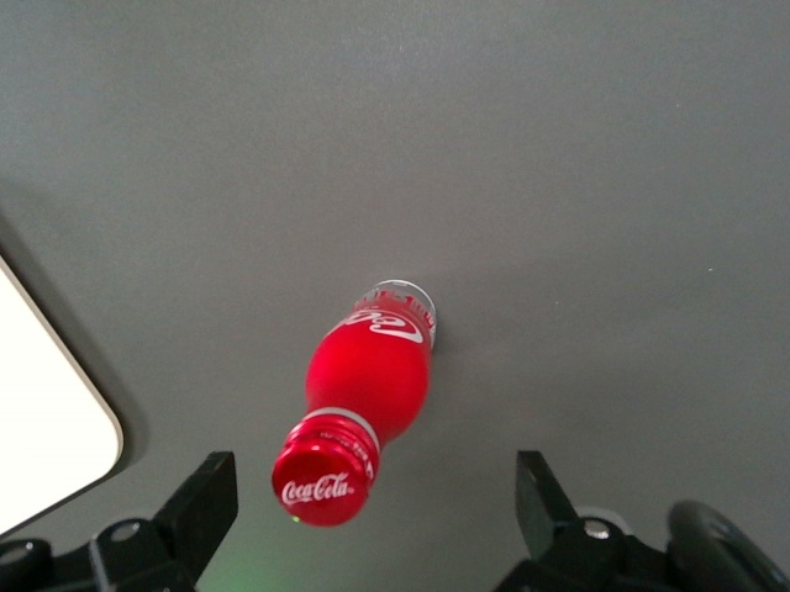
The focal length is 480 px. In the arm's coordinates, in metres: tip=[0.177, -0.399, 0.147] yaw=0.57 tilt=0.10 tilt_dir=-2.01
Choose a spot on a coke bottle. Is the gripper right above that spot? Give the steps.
Coke bottle: at (324, 484)
Spot straight below the gripper: (370, 459)
Offset right in the picture ≈ -0.008 m
Offset up in the picture ≈ 0.008 m, ignoring height (the point only appears below the landing spot because of the viewpoint)
Picture right, in the arm's axes = (cos(yaw), sin(yaw)) = (cos(0.57), sin(0.57)) = (0.842, 0.540)
Picture up, in the arm's axes = (-sin(yaw), cos(yaw)) = (-0.540, 0.842)
Move = offset right · picture right + offset up · picture up = -0.008 · (0.842, 0.540) + 0.008 · (-0.540, 0.842) = (-0.011, 0.002) m
New position = tip + move = (0.177, -0.399) + (-0.011, 0.002) = (0.166, -0.397) m
Length of the move = √((-0.011)² + 0.002²) = 0.011 m
Lined up (within 0.02 m)? 0.011 < 0.02, so yes
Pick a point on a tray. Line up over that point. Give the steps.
Tray: at (43, 407)
Spot straight below the gripper: (370, 459)
Offset right in the picture ≈ -0.262 m
Offset up in the picture ≈ -0.053 m, ignoring height (the point only appears above the landing spot because of the viewpoint)
Picture right, in the arm's axes = (cos(yaw), sin(yaw)) = (cos(0.57), sin(0.57)) = (0.842, 0.540)
Picture up, in the arm's axes = (-sin(yaw), cos(yaw)) = (-0.540, 0.842)
Move = offset right · picture right + offset up · picture up = -0.262 · (0.842, 0.540) + (-0.053) · (-0.540, 0.842) = (-0.192, -0.186) m
New position = tip + move = (0.177, -0.399) + (-0.192, -0.186) = (-0.015, -0.585) m
Length of the move = √((-0.192)² + (-0.186)²) = 0.267 m
Lined up already (within 0.02 m)? 0.267 ≥ 0.02, so no
